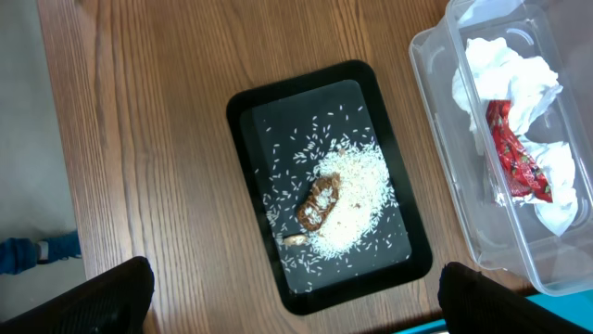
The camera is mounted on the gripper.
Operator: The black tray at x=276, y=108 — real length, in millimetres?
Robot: 287 mm
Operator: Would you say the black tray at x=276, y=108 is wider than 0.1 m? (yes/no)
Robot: yes
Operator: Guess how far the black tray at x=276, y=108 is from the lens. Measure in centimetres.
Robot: 39.6 cm
